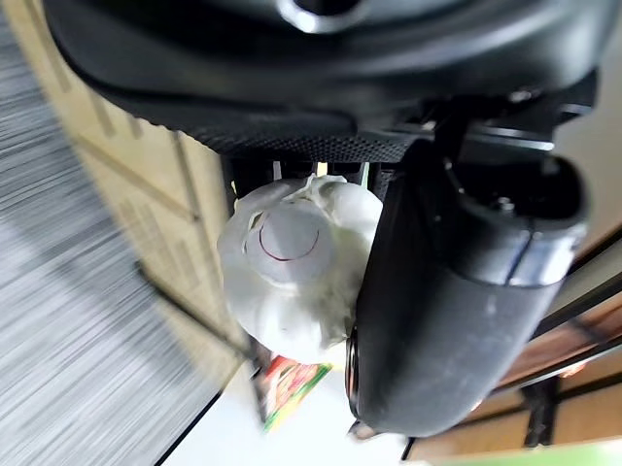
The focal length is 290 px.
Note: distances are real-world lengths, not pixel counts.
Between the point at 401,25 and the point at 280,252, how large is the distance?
0.058 metres

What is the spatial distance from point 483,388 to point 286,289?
0.051 metres

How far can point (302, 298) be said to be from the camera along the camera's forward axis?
8.0cm

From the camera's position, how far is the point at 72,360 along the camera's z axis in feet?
3.408

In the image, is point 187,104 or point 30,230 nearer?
point 187,104

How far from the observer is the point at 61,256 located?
0.833m

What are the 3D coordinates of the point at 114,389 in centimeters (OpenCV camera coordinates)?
(-96.3, 65.8, 134.1)

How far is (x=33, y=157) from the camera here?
67.2cm

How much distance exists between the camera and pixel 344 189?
0.093 m

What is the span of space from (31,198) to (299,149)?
37.23 inches

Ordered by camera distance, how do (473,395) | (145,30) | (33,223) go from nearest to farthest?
1. (145,30)
2. (473,395)
3. (33,223)

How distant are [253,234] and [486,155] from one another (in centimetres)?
6.1

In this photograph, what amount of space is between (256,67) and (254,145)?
0.132ft

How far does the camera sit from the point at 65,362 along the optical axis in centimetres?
101.7

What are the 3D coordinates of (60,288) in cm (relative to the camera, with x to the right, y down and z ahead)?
(-78.7, 13.0, 87.3)

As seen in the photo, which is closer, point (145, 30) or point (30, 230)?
point (145, 30)

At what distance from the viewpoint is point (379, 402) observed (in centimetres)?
7.4

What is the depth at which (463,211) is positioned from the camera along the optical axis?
0.043 m

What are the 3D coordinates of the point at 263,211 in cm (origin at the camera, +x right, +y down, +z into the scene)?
(-1.9, -1.0, 8.8)

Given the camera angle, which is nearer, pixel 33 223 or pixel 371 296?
pixel 371 296

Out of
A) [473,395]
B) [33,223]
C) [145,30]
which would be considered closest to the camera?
[145,30]

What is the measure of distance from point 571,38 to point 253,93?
0.046 metres

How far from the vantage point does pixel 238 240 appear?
8.8 centimetres
